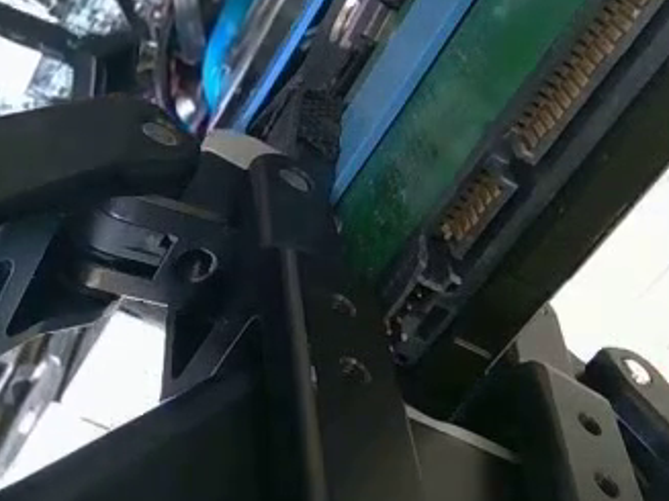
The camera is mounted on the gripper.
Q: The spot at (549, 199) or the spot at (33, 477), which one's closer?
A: spot at (33, 477)
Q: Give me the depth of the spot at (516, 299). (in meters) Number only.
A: 0.102
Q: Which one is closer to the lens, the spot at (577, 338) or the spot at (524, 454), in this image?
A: spot at (524, 454)
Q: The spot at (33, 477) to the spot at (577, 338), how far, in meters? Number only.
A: 0.433
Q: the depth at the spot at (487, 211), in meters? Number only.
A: 0.099
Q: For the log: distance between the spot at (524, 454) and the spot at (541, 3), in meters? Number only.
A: 0.055
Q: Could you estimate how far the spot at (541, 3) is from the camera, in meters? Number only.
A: 0.099
